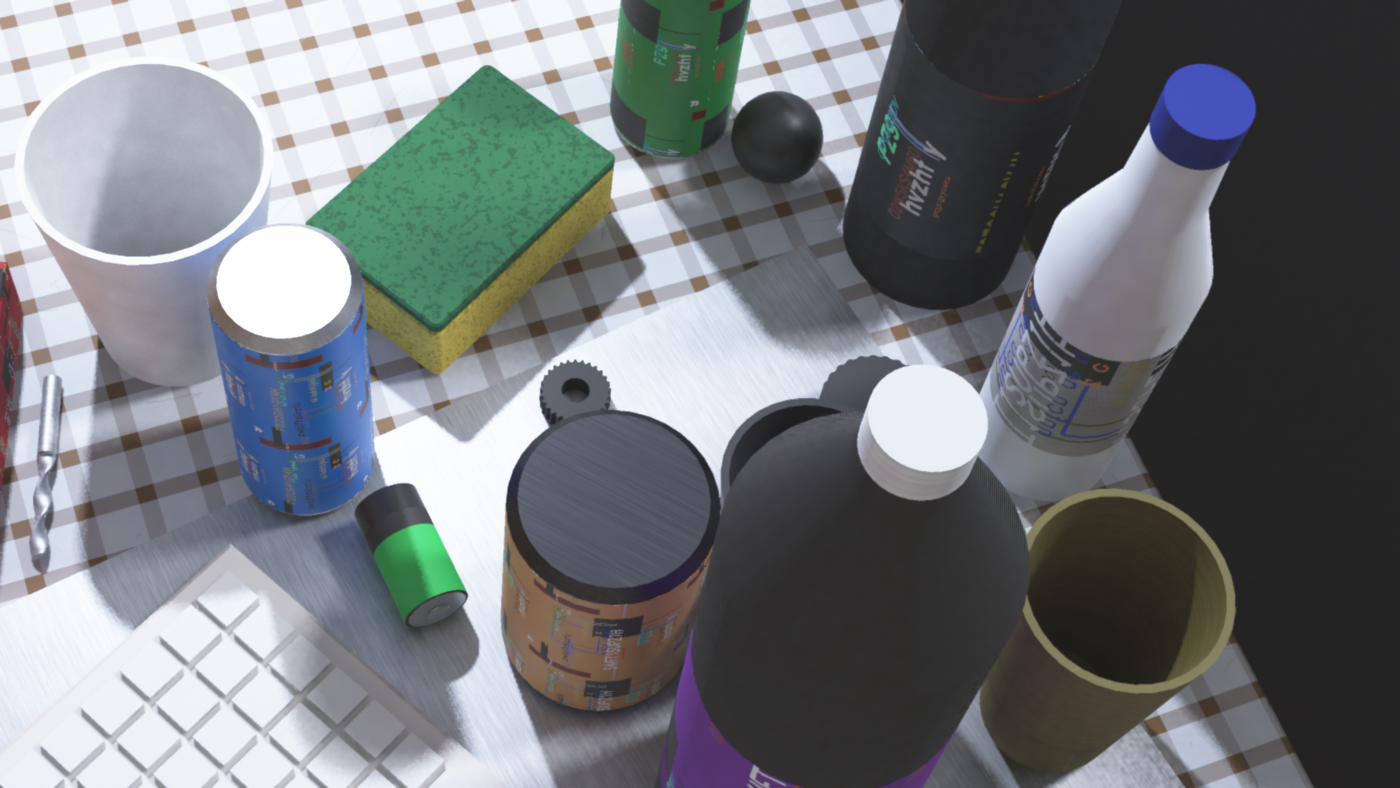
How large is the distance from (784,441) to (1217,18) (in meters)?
0.710

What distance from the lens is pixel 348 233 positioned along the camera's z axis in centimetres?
85.9

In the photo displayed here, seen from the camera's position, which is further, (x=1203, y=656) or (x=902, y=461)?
(x=1203, y=656)

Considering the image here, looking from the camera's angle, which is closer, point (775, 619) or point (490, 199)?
point (775, 619)

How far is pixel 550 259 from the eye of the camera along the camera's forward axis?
0.899 meters

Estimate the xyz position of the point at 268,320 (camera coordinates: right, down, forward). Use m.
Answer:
(-0.146, -0.025, 0.729)

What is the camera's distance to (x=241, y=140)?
0.816 meters

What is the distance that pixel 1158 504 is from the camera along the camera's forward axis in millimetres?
752

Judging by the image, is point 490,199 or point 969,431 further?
point 490,199

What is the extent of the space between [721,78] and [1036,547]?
0.846ft

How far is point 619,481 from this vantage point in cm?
73.9

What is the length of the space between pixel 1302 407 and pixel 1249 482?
97mm

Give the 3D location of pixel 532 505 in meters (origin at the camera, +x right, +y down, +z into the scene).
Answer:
(-0.057, 0.038, 0.732)

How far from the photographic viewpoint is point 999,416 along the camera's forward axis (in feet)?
2.787

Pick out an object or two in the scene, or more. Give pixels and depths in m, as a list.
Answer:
- ball [777,137]: 0.908 m

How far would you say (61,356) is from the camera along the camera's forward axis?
2.840 ft

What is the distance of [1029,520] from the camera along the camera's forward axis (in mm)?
873

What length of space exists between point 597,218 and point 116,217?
0.648 ft
